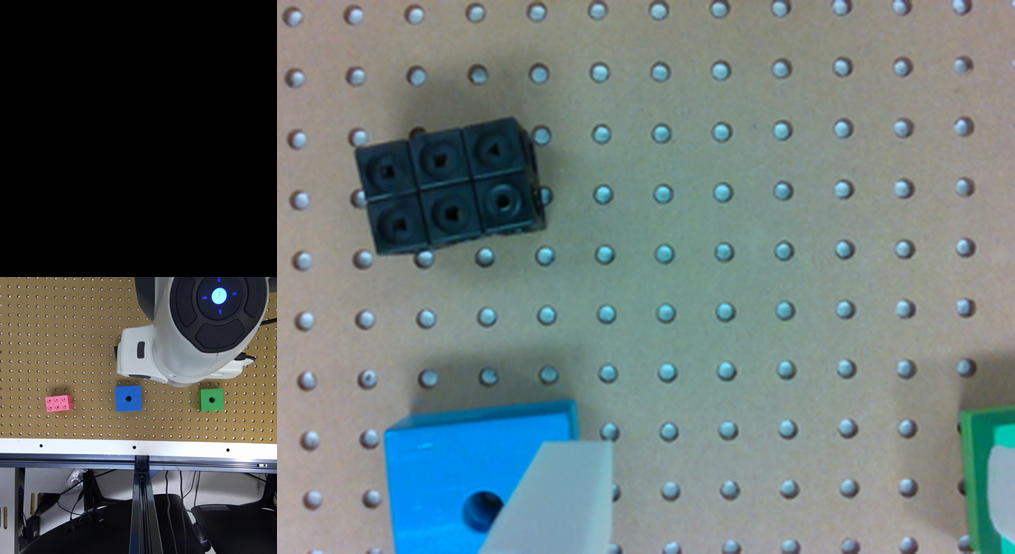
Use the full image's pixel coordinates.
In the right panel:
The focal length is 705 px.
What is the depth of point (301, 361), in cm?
29.6
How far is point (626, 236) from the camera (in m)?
0.296
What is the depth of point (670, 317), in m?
0.297
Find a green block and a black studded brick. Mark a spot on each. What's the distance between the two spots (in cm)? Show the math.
Green block: pixel (976, 485), depth ≈ 28.9 cm
Black studded brick: pixel (448, 188), depth ≈ 26.6 cm
Difference across the image ≈ 23.9 cm
Depth difference = 28.9 − 26.6 = 2.3 cm
Total distance = √(difference across the image² + depth difference²) = √(23.9² + 2.3²) = 24.0 cm
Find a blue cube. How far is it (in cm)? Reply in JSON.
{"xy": [451, 479], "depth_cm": 27.4}
